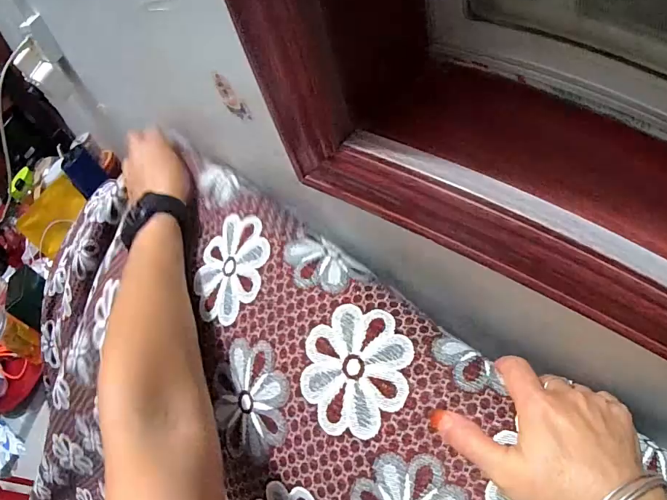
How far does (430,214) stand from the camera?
9.34 inches

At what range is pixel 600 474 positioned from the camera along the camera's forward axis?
7.10 inches

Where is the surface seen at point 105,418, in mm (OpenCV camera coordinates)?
(-143, 90, 229)

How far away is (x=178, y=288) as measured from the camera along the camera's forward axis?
33.3 centimetres

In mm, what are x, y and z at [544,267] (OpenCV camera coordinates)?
(102, 7, 201)

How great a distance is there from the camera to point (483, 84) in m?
0.26

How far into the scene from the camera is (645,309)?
16.5cm

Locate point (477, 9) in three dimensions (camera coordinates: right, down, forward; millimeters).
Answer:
(72, -144, 225)

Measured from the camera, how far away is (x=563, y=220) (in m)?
0.18

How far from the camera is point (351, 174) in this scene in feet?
0.86

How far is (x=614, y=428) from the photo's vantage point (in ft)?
0.68

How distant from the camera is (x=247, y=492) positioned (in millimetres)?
304

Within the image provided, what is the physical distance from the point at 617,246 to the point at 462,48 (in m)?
0.16
